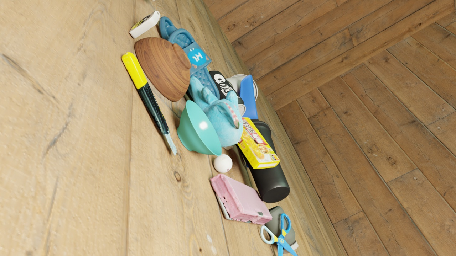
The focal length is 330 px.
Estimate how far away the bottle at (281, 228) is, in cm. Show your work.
Opposite edges: (275, 206), (293, 255)
Actual size across the view ≈ 13.3 cm
Size in the image = sqrt((293 - 275)^2 + (255 - 206)^2) = 52 px
Distance = focal length * actual size / size in the image = 330 * 13.3 / 52 = 84.4 cm
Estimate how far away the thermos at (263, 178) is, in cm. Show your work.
Opposite edges: (252, 120), (278, 201)
Actual size across the view ≈ 22.4 cm
Size in the image = sqrt((278 - 252)^2 + (201 - 120)^2) = 85 px
Distance = focal length * actual size / size in the image = 330 * 22.4 / 85 = 87.0 cm
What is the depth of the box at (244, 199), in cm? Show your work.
Opposite edges: (209, 179), (271, 219)
Actual size across the view ≈ 16.0 cm
Size in the image = sqrt((271 - 209)^2 + (219 - 179)^2) = 74 px
Distance = focal length * actual size / size in the image = 330 * 16.0 / 74 = 71.4 cm
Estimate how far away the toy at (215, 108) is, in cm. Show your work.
Opposite edges: (193, 76), (235, 144)
Actual size across the view ≈ 18.3 cm
Size in the image = sqrt((235 - 193)^2 + (144 - 76)^2) = 80 px
Distance = focal length * actual size / size in the image = 330 * 18.3 / 80 = 75.5 cm
